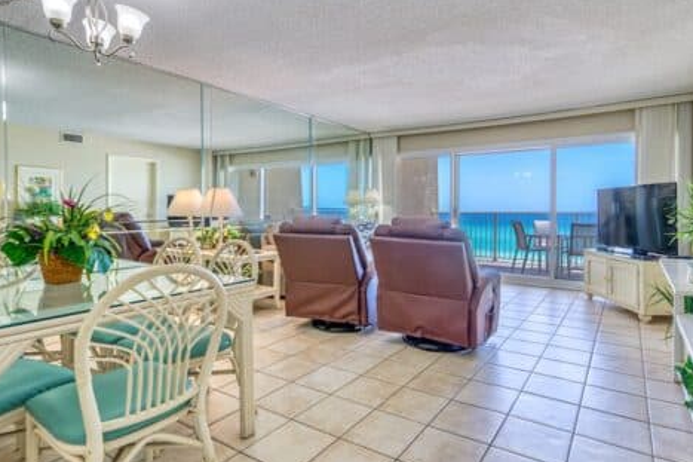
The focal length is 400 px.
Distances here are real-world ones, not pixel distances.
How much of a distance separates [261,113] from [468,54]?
10.1 feet

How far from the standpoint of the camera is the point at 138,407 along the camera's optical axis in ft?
4.42

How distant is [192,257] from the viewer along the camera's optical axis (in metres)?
2.70

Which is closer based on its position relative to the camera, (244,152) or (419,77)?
(419,77)

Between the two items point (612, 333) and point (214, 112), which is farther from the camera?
point (214, 112)

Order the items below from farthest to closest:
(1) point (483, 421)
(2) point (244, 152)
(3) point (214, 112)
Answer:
(2) point (244, 152) → (3) point (214, 112) → (1) point (483, 421)

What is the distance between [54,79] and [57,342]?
2449 mm

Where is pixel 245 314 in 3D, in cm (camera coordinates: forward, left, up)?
(198, 47, -39)

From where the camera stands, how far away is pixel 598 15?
2521 mm

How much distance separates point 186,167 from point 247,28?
7.60ft

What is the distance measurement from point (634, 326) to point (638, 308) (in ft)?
0.75

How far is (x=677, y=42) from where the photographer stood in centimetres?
287

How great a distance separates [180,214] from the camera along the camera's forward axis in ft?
14.2

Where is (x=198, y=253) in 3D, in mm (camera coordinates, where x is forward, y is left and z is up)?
(2516, 873, -129)

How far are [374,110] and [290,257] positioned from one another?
276 cm

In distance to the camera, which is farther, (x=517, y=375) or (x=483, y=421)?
(x=517, y=375)

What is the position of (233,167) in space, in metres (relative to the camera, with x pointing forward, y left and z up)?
(5.85, 1.56, 0.91)

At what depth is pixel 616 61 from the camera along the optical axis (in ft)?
10.8

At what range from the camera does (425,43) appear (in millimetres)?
3113

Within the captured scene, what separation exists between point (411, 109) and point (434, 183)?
5.48 feet

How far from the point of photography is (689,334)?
1.90 m

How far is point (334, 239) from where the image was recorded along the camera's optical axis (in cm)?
327

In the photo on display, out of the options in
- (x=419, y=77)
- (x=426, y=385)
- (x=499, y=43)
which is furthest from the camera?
(x=419, y=77)
